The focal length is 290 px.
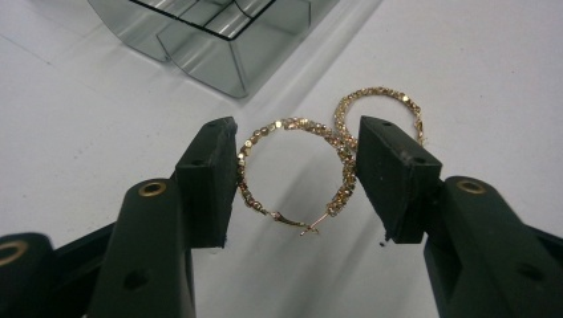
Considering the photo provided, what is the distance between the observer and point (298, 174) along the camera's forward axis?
13.5 centimetres

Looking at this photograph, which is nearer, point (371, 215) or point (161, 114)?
point (371, 215)

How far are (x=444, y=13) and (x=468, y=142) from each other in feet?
0.32

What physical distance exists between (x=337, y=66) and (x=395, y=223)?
115 millimetres

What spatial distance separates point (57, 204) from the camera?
0.458ft

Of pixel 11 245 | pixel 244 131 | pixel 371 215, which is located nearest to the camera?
pixel 11 245

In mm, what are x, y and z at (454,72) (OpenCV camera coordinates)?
(94, -48, 157)

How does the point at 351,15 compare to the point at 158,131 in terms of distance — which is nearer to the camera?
the point at 158,131

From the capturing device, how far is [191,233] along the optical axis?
7.4 centimetres

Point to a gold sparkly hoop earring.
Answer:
[296,174]

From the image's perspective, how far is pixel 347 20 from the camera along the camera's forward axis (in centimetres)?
18.5

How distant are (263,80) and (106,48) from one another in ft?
0.39

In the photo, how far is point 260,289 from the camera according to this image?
0.370 feet

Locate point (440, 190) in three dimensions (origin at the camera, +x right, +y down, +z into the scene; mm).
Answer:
(39, 8, 71)

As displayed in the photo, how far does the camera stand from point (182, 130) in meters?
0.15

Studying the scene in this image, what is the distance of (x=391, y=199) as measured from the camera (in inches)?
3.08

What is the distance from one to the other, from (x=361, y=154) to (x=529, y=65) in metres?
0.13

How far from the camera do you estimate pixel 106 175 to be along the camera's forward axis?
145mm
